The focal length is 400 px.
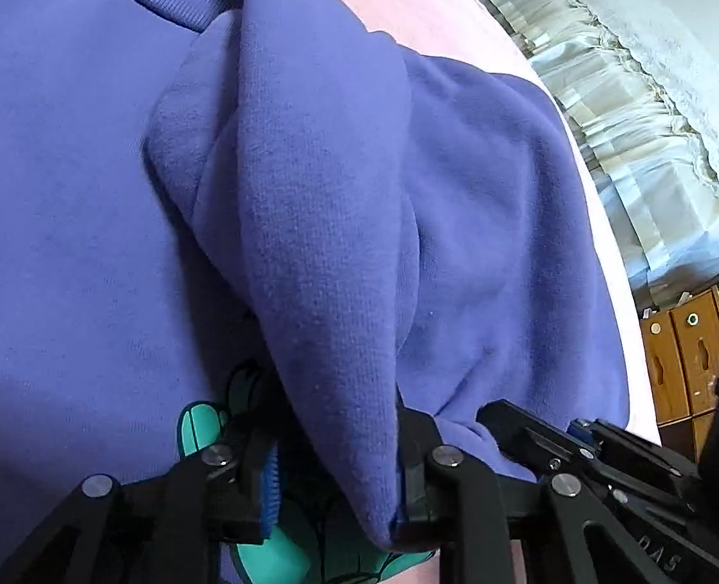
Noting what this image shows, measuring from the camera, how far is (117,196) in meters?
0.10

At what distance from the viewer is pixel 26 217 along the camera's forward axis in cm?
8.0

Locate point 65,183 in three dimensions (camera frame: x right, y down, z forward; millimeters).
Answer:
(-87, -32, 90)

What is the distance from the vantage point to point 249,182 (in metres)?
0.09

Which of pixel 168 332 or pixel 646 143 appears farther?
pixel 646 143

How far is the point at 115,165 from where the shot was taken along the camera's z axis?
102 millimetres

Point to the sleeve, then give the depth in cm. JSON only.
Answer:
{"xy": [324, 245], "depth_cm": 8.5}

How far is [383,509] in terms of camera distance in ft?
0.23

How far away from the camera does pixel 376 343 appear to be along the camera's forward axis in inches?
3.22

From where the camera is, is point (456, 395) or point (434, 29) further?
point (434, 29)

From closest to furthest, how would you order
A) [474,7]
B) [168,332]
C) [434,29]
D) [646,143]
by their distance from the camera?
[168,332] → [434,29] → [474,7] → [646,143]

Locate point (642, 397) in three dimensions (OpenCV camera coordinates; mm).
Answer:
(397, 147, 432)

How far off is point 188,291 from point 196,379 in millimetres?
25

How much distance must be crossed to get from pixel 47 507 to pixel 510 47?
0.90 meters

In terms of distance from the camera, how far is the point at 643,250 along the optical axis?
36.42 inches

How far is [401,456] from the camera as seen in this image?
81 millimetres

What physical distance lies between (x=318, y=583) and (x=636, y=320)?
2.048ft
